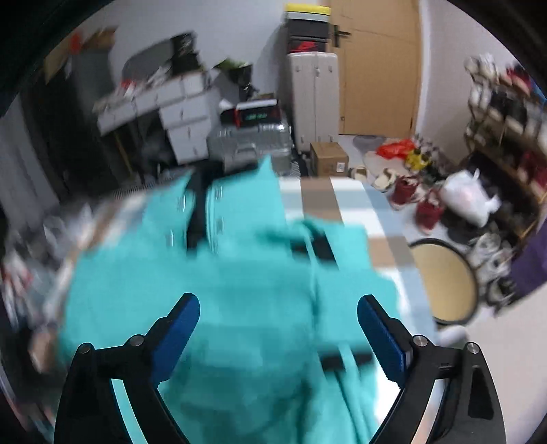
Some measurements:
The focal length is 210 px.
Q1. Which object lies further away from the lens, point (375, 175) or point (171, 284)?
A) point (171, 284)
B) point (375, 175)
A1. B) point (375, 175)

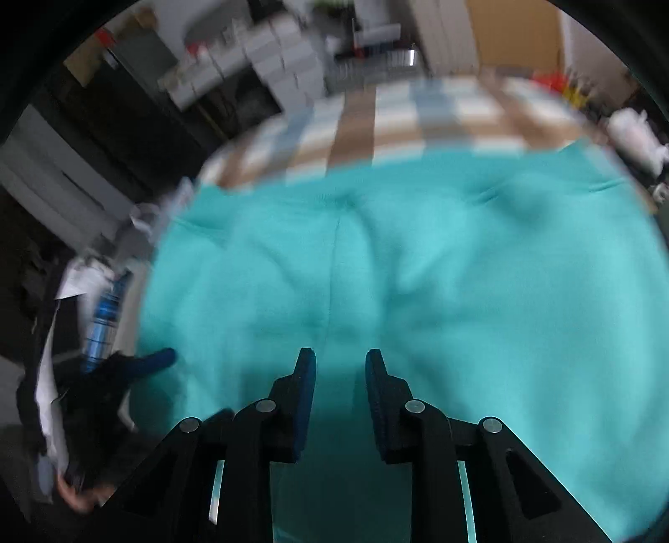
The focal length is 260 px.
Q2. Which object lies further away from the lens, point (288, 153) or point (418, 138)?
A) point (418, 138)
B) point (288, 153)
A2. B) point (288, 153)

